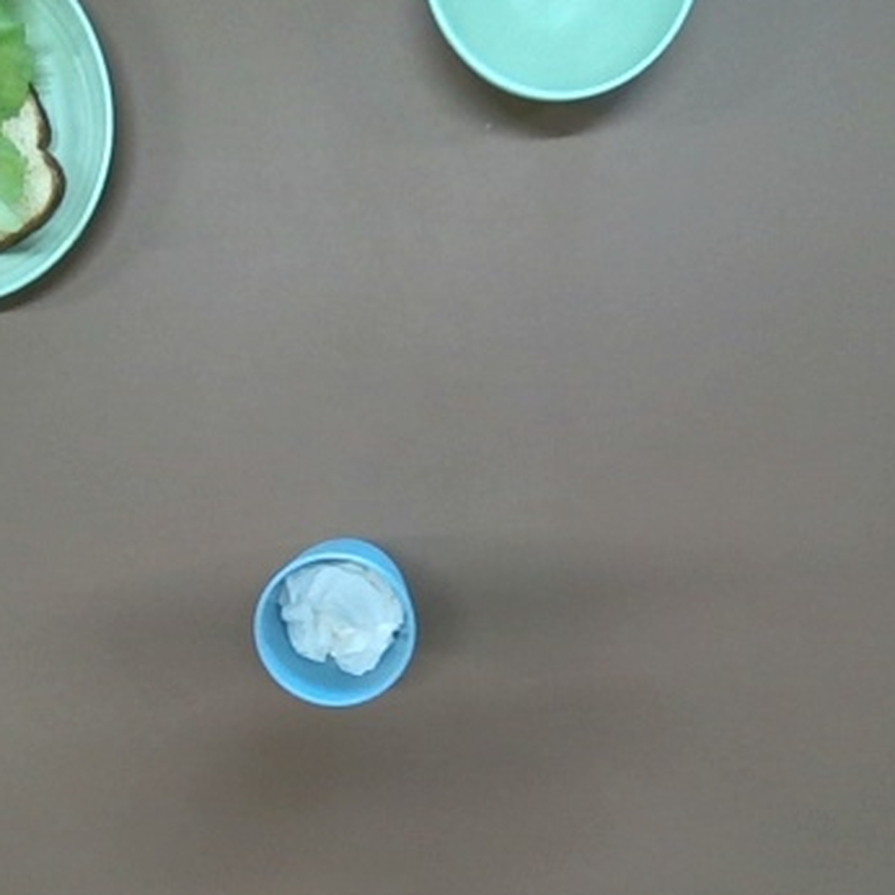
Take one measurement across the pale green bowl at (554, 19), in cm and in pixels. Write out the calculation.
Actual size ≈ 12.1 cm
Opposite edges: (435, 20), (684, 20)
Size in pixels = 684 - 435 = 249 px
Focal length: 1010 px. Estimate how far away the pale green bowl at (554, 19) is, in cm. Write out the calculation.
Depth = focal length * actual size / size in pixels = 1010 * 12.1 / 249 = 49.1 cm
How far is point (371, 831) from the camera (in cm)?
62.8
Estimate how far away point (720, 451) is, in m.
0.577
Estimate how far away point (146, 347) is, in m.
0.567
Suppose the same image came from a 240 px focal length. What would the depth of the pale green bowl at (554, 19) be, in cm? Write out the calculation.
Depth = focal length * actual size / size in pixels = 240 * 12.1 / 249 = 11.7 cm
